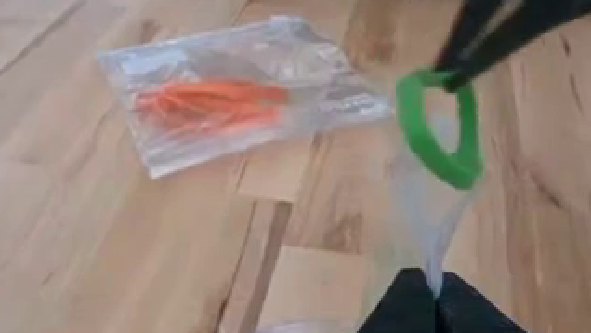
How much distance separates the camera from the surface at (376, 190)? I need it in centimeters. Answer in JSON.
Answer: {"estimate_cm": 35}
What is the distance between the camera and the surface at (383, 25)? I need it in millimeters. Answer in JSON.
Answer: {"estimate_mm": 510}
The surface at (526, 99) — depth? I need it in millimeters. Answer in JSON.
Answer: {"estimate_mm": 431}
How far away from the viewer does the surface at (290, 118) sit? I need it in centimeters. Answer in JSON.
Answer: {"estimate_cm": 40}
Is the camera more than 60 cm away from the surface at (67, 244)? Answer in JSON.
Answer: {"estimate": false}
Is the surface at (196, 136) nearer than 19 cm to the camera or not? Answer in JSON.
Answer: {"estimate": false}
